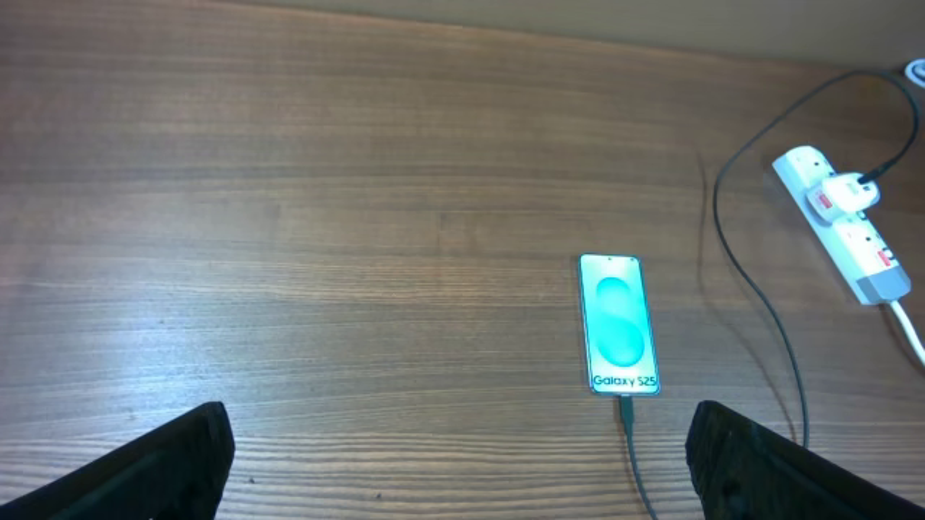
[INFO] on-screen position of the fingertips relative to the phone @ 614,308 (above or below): below
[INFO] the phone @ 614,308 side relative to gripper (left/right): right
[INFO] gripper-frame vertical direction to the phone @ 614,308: down
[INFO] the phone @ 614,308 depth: 48 cm
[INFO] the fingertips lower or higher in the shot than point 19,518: higher
